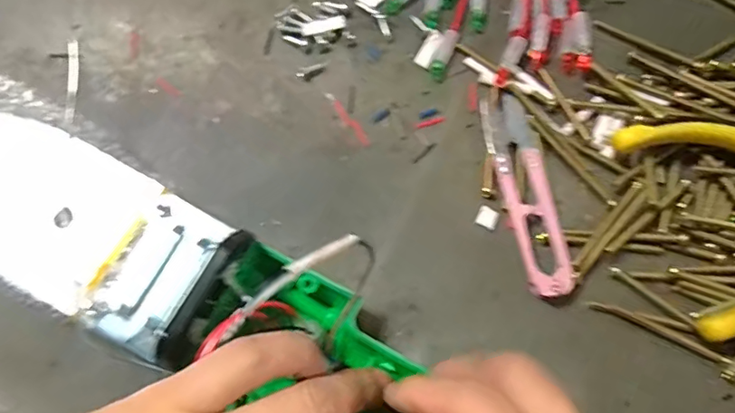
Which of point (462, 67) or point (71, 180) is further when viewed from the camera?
point (462, 67)

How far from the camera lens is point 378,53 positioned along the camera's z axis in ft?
0.884

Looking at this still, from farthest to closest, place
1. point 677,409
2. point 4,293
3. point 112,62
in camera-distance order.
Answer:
1. point 112,62
2. point 677,409
3. point 4,293

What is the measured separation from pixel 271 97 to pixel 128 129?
0.068 m

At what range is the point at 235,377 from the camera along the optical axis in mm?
156

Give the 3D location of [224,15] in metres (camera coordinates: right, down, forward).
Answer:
(-0.072, -0.097, 0.271)

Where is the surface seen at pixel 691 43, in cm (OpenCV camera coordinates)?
(17.0, -8.6, 27.9)

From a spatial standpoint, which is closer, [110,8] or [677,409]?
[677,409]

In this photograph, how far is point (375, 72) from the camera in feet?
0.875

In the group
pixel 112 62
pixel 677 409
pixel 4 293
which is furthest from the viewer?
pixel 112 62

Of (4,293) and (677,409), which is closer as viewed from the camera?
(4,293)

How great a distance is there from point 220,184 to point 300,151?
0.040 metres

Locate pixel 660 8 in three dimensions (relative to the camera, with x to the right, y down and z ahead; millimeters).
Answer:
(158, -106, 287)

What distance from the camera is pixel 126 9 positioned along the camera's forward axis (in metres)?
0.267

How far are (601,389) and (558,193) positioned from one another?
90mm

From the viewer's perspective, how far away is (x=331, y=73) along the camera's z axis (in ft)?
0.871

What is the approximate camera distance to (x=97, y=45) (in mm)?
263

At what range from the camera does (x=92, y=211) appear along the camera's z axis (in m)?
0.212

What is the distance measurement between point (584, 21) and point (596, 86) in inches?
1.32

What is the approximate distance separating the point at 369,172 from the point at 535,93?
0.091 metres

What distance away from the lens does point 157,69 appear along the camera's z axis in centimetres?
26.1

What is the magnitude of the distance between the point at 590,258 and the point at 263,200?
0.150 meters

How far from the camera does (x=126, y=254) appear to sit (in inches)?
8.16
